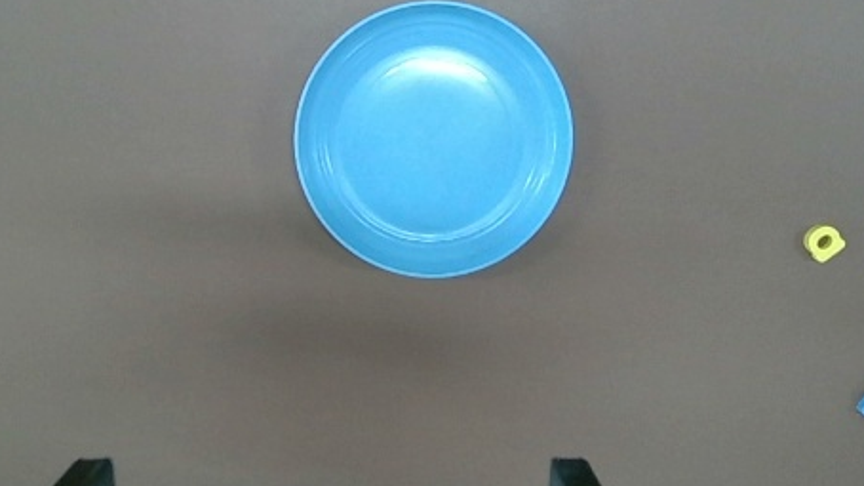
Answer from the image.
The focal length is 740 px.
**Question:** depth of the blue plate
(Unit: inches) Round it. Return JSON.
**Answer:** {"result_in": 21}

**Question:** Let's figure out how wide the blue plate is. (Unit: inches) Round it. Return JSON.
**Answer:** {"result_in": 8}

